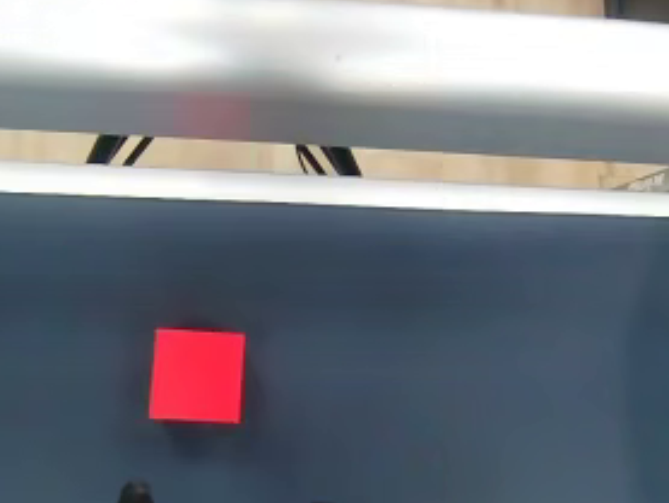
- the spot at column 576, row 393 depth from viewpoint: 237 mm
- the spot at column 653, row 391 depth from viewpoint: 244 mm
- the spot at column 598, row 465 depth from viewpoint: 232 mm
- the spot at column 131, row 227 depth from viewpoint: 223 mm
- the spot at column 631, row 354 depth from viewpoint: 246 mm
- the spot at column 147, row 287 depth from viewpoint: 219 mm
